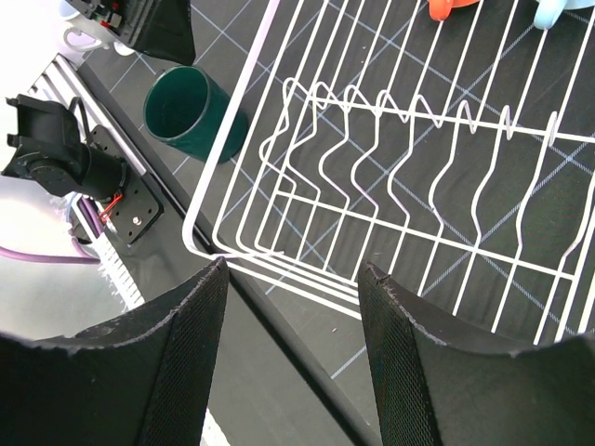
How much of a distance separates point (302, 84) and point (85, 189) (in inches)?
11.57

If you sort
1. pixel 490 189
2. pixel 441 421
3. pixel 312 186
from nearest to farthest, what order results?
1. pixel 441 421
2. pixel 490 189
3. pixel 312 186

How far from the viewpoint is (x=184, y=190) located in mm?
470

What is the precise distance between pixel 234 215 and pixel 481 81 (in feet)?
0.957

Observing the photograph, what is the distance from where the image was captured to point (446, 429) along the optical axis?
0.067 metres

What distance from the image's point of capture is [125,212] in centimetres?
48.1

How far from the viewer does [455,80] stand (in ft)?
1.167

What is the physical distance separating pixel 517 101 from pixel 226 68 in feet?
1.125

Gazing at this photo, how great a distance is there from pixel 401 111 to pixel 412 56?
67mm

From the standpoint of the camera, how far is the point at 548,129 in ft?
1.025

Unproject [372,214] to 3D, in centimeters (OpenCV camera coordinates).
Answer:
(7.3, -0.8, 36.3)

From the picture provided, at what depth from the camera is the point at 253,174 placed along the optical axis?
428 millimetres

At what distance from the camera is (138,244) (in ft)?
1.534

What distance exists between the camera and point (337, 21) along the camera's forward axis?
1.391 feet

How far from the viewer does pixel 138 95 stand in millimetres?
534

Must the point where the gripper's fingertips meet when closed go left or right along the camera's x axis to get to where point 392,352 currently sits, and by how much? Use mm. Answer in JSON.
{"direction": "right", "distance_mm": 27}

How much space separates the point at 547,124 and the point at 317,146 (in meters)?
0.216

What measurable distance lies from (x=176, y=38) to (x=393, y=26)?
23.3 centimetres

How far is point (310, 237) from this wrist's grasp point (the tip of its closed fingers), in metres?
0.234

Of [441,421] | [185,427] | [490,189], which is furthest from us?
[490,189]

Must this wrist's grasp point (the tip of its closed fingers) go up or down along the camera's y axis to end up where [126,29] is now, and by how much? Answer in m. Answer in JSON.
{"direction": "up", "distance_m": 0.165}

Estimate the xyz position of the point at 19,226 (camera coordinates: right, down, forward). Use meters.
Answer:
(-0.446, 0.006, 0.574)

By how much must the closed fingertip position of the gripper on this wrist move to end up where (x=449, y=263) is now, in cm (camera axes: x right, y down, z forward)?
(13.8, 1.9, 17.7)

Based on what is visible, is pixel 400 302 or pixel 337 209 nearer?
pixel 400 302

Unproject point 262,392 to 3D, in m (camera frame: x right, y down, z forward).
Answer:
(-0.037, 0.172, 0.366)

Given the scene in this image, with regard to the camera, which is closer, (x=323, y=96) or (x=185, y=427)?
(x=185, y=427)

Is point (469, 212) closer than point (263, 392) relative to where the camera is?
Yes
